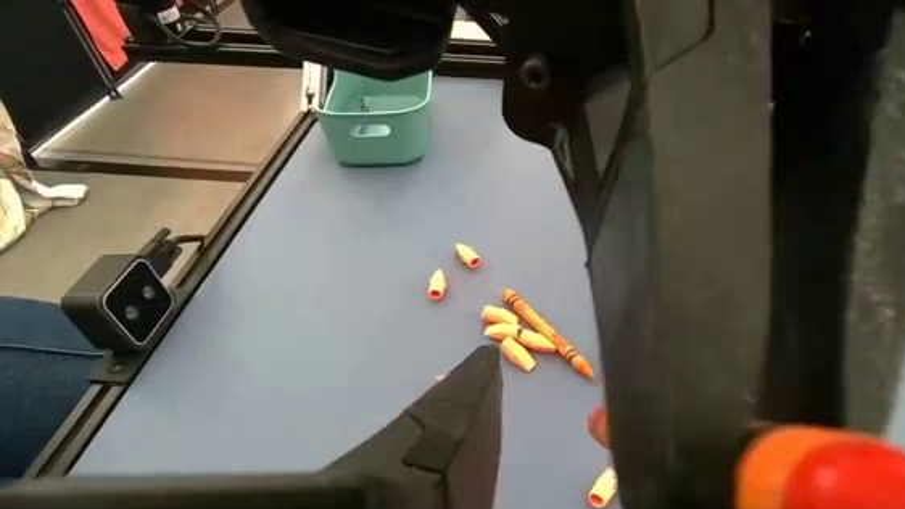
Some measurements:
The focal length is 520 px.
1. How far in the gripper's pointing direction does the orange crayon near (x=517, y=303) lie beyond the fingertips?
Approx. 0.249 metres
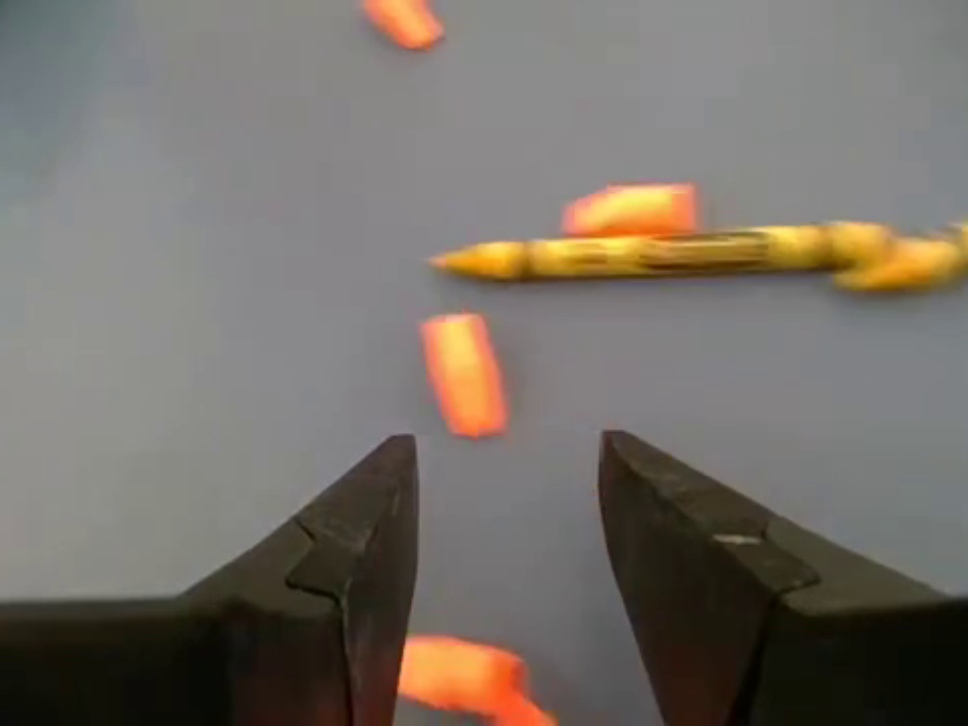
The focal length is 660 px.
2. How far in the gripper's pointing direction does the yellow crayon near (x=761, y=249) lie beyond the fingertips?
Approx. 0.038 metres
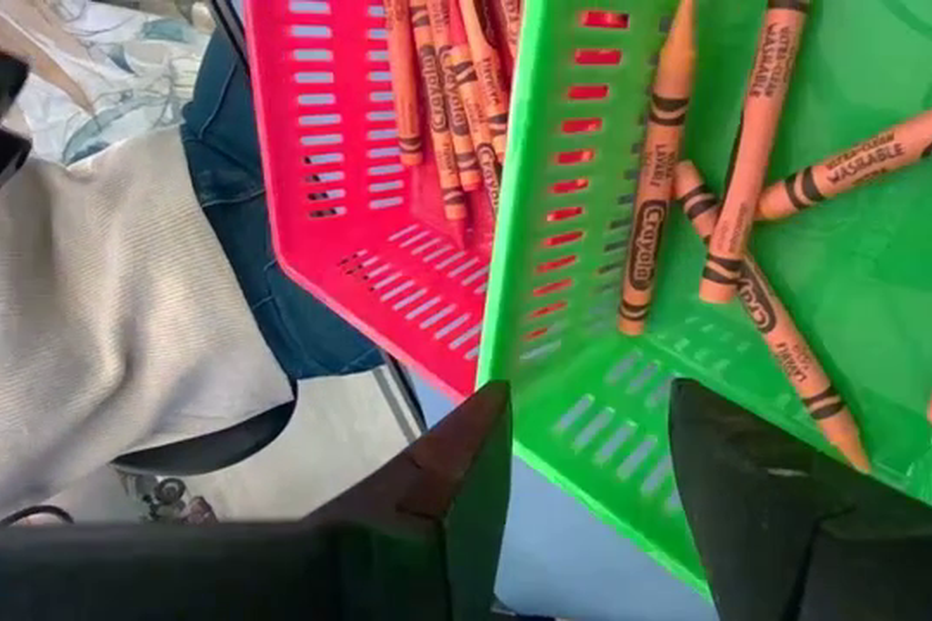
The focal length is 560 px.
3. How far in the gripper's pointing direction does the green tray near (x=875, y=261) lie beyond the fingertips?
Approx. 0.028 metres
